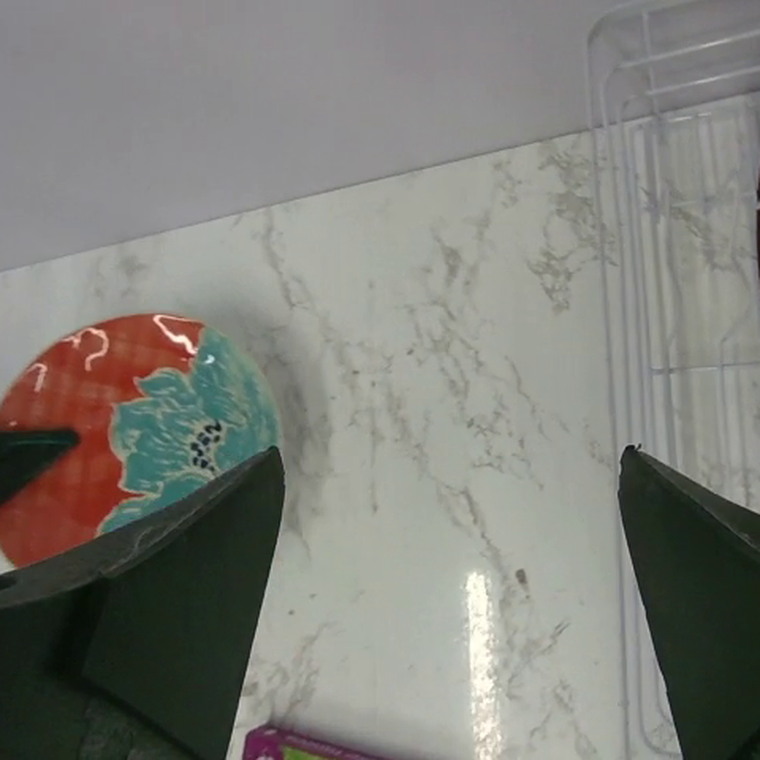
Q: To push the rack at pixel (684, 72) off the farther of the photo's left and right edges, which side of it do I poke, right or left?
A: right
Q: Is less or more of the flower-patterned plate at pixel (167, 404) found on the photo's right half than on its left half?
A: less
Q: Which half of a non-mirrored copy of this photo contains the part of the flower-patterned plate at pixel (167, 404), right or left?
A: left
